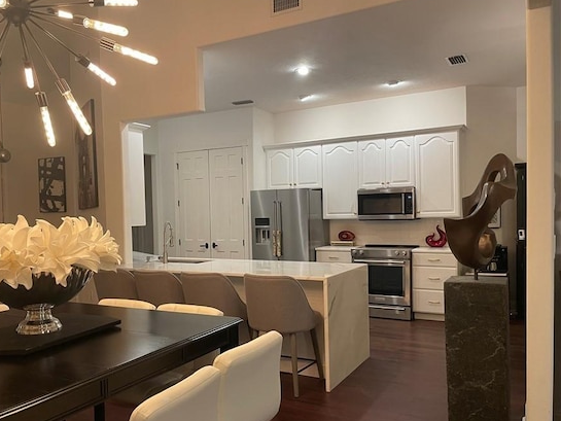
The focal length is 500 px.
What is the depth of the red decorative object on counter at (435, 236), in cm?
621.5
